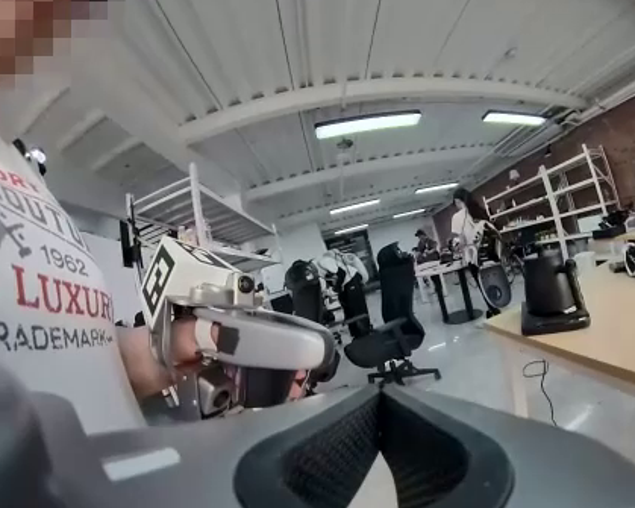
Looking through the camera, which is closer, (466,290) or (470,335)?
(470,335)

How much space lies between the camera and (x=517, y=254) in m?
3.531

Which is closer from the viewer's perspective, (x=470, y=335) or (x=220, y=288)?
(x=220, y=288)

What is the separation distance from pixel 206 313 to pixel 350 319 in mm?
2115

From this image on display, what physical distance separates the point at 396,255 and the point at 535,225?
4.199m

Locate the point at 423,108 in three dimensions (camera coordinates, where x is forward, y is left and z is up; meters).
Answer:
(2.569, -1.283, 1.979)

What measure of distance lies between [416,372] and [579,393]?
1134mm

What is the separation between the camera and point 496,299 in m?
1.649

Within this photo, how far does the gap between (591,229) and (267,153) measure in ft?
16.407

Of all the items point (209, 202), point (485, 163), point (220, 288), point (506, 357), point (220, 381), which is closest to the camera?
point (220, 381)

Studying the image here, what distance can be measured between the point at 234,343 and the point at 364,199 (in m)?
5.124

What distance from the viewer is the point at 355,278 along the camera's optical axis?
2.426 metres

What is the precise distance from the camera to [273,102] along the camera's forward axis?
6.898 feet

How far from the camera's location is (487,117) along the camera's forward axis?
218.6cm

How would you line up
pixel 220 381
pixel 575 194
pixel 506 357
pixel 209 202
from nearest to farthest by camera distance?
pixel 220 381 < pixel 506 357 < pixel 209 202 < pixel 575 194

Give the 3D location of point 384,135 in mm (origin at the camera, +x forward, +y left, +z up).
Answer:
(3187, -922, 1808)

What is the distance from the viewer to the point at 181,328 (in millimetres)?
181

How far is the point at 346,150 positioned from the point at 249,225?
5.049 ft

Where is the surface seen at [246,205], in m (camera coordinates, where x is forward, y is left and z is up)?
(3.920, 1.200, 0.807)

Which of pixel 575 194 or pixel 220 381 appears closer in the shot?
pixel 220 381

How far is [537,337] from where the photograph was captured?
33.4cm

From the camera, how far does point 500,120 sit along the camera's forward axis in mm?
2211

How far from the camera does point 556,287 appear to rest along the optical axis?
331 mm
